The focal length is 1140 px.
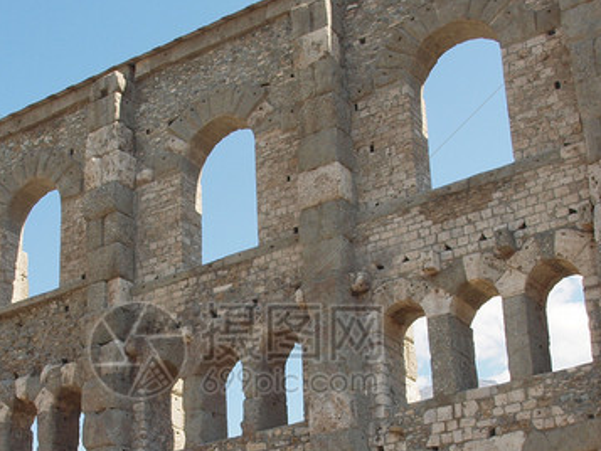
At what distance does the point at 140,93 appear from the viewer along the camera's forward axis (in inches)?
730

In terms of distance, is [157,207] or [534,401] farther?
[157,207]

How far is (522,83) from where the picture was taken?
577 inches

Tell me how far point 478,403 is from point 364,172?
3.76 meters

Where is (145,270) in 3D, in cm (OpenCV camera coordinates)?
(-234, 67, 1719)

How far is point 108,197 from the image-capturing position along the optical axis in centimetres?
1748

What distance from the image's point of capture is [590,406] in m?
12.6

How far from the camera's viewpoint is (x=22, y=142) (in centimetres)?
1974

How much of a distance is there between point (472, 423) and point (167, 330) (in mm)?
5031

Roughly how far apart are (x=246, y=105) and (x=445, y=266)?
14.6 feet

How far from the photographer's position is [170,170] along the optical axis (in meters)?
17.5

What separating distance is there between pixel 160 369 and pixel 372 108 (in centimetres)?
474

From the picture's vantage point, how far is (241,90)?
56.4ft

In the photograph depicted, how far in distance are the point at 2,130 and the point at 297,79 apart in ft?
20.7

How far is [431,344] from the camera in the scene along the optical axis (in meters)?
14.0

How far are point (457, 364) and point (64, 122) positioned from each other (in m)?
8.69

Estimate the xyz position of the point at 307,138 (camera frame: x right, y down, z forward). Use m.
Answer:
(0.08, -1.15, 15.64)

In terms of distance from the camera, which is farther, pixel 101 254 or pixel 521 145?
pixel 101 254

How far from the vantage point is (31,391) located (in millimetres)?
17462

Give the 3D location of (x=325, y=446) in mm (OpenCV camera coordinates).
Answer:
(313, 2704, 13818)
